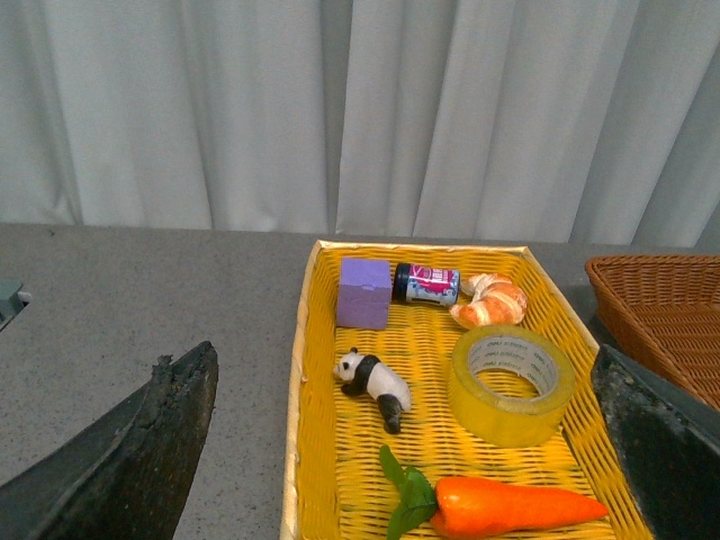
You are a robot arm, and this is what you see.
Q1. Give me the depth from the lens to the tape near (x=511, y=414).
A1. 37.6 cm

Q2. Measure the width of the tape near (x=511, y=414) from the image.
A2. 10.7 cm

